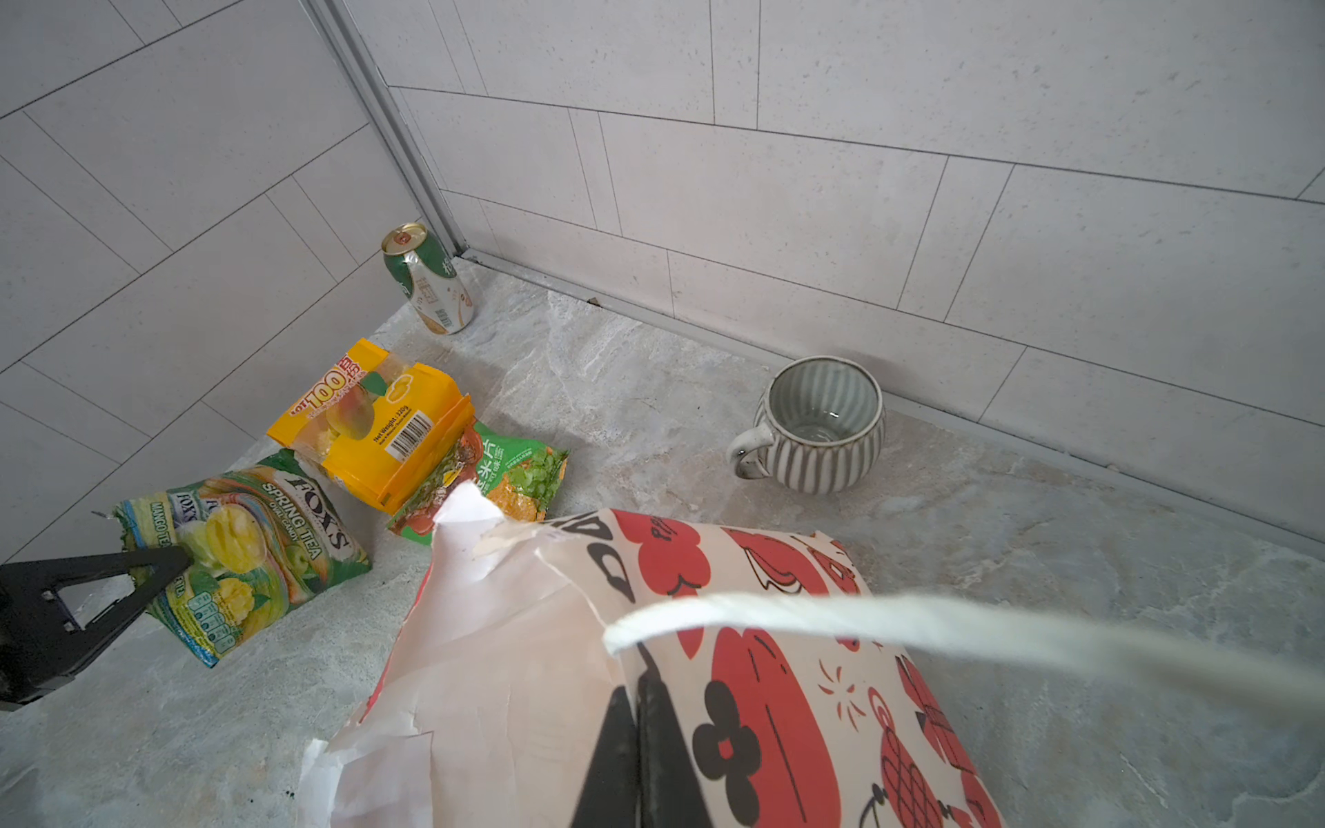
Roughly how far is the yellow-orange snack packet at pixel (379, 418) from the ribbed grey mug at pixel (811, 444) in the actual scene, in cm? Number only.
39
